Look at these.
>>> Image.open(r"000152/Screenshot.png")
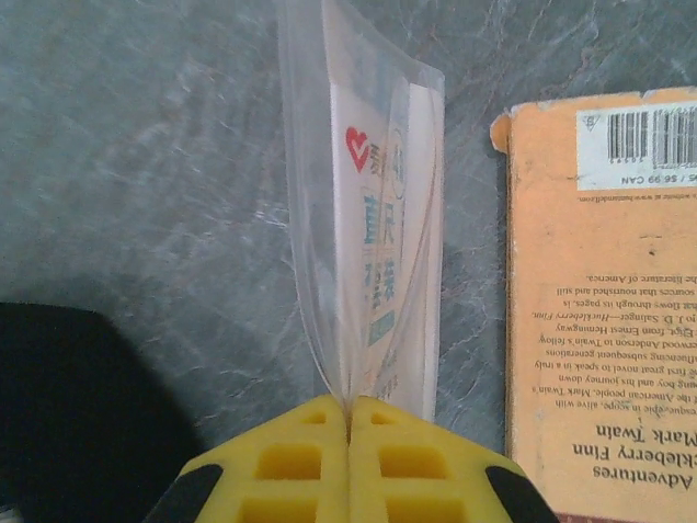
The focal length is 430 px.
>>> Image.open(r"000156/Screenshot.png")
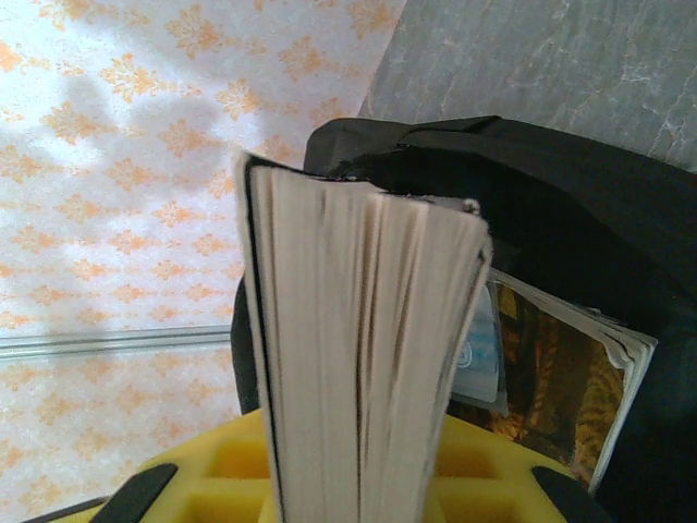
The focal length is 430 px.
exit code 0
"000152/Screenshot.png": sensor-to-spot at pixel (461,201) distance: 0.20 m
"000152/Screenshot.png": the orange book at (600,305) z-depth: 0.16 m
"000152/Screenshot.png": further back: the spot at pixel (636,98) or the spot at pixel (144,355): The spot at pixel (144,355)
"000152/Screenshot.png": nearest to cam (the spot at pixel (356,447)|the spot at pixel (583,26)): The spot at pixel (356,447)
